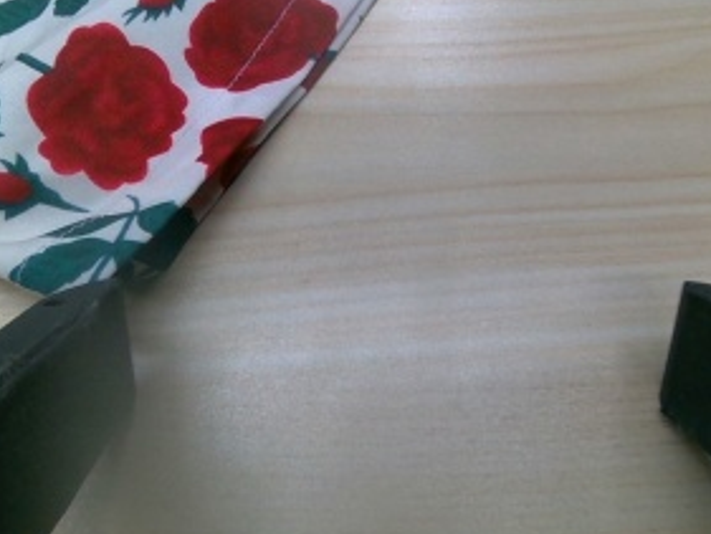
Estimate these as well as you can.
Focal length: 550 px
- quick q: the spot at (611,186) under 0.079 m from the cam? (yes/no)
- no
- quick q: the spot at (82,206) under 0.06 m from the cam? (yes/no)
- no
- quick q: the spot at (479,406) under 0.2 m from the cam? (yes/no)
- yes
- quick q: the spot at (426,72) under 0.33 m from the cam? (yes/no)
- yes
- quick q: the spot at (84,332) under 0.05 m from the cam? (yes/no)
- no
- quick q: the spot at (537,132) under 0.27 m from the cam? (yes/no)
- yes
